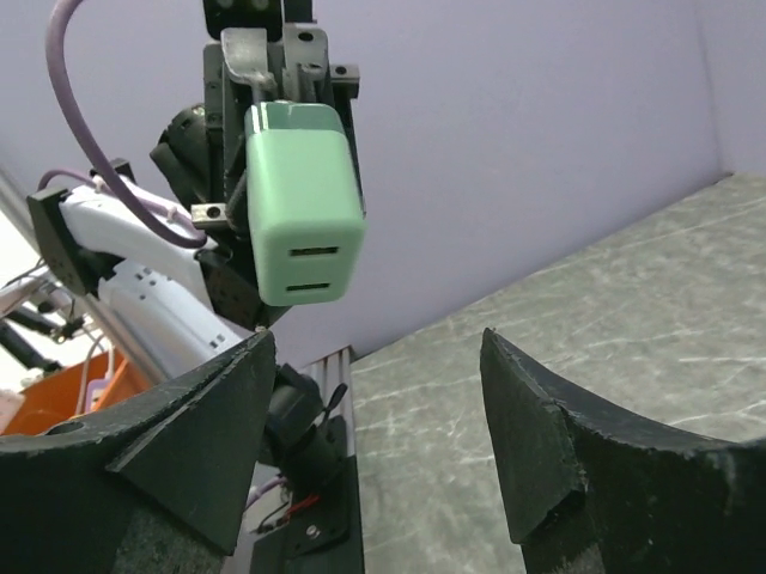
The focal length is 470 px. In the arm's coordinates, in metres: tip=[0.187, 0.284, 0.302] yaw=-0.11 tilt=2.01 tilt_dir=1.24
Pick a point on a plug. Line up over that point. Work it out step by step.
Plug: at (303, 203)
Spot straight below the gripper: (375, 342)
Gap right in the picture ~ 0.006 m (as if seen from straight overhead; perspective puts the point's pixel left of the landing spot)
Gap up in the picture ~ -0.014 m (as if seen from straight overhead; perspective puts the point's pixel above the landing spot)
Picture right, in the arm's axes = (cos(yaw), sin(yaw)) = (cos(-0.11), sin(-0.11)) = (0.994, -0.110)
Picture up, in the arm's axes = (-sin(yaw), cos(yaw)) = (0.110, 0.994)
Move = gap right * picture right + gap up * picture up = 0.006 * (0.994, -0.110) + (-0.014) * (0.110, 0.994) = (0.004, -0.015) m
New position = tip + move = (0.187, 0.284) + (0.004, -0.015) = (0.191, 0.269) m
Length of the move = sqrt(0.004**2 + (-0.015)**2) = 0.016 m
Lined up before the move (within 0.02 m)? 0.016 < 0.02, so yes
